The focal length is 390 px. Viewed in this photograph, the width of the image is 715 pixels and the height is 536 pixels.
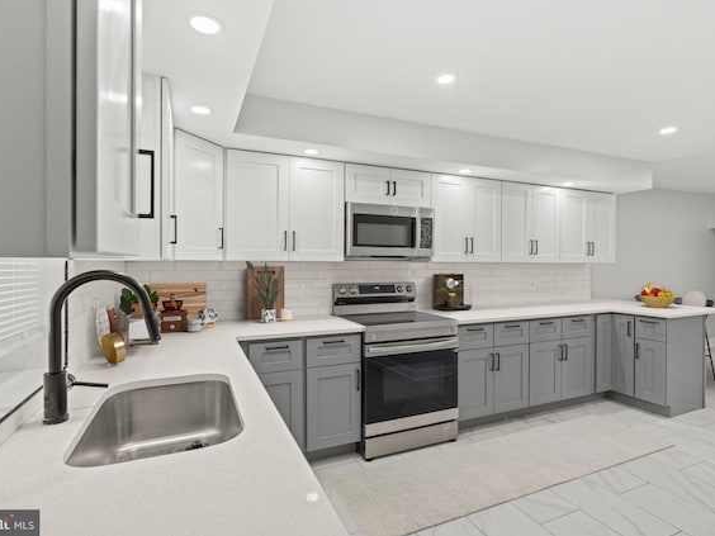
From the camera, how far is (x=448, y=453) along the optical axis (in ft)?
9.44

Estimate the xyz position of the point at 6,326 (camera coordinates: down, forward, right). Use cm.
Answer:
(16, 110, -98)

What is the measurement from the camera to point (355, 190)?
125 inches

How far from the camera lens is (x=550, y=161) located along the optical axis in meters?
3.71

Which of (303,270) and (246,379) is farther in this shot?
(303,270)

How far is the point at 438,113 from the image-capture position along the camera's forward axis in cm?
292

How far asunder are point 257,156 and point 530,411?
3263 mm

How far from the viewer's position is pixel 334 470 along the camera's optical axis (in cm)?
264

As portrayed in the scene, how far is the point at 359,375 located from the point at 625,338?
283 cm

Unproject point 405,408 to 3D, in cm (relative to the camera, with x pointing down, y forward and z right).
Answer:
(104, 287, 35)

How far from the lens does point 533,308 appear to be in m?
3.90

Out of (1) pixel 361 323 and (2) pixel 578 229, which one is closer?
(1) pixel 361 323

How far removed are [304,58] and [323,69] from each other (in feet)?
0.48

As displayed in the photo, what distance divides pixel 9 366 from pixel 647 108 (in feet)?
12.6

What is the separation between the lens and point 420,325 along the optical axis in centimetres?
294

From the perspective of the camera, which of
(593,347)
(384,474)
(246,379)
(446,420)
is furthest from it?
(593,347)

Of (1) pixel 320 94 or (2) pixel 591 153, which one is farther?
(2) pixel 591 153

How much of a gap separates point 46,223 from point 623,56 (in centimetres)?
274

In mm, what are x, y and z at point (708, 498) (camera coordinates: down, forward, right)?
(1375, 2326, 2088)

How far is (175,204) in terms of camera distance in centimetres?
246

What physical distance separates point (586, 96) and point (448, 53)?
47.3 inches

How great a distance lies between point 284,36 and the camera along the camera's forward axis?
1950 mm

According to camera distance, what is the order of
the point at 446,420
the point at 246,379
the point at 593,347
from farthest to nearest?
the point at 593,347
the point at 446,420
the point at 246,379
